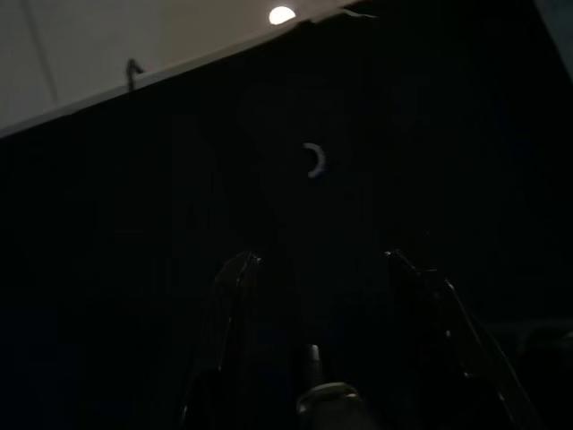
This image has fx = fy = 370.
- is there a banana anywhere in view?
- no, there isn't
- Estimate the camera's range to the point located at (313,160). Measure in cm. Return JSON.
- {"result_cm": 65.5}
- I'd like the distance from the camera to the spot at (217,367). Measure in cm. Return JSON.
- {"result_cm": 7.0}
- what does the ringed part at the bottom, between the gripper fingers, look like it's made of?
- metal, by the look of it
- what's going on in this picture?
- it's a dim view past a gripper's dark fingers onto a black surface with a small pale curved piece on it, and a lighter area with a bright spot along the top.
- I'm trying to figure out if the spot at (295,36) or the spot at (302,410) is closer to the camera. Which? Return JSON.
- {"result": "spot at (302,410)"}
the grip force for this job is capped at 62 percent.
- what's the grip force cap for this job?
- the grip force is capped at 62 percent.
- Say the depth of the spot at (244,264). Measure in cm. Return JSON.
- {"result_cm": 9.4}
